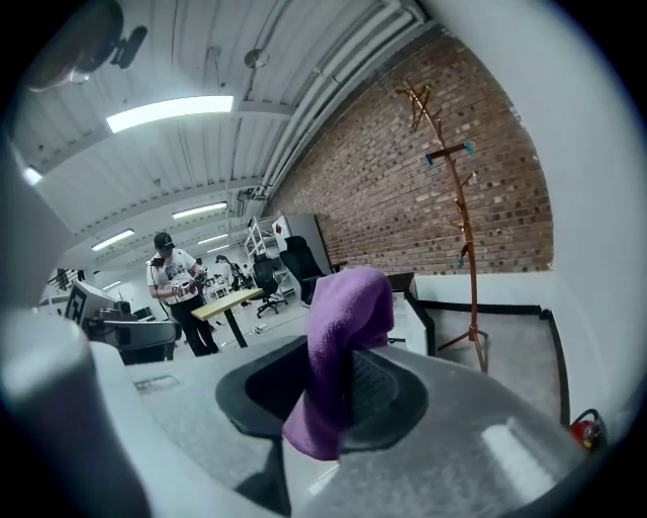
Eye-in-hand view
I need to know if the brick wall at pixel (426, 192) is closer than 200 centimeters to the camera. Yes
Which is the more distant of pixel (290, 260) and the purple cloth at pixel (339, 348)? pixel (290, 260)
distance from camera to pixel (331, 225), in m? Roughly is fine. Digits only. 2.20
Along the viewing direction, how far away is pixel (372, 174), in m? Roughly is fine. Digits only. 1.43
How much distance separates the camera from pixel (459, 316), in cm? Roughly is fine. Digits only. 106
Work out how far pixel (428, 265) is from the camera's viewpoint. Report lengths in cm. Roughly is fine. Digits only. 130
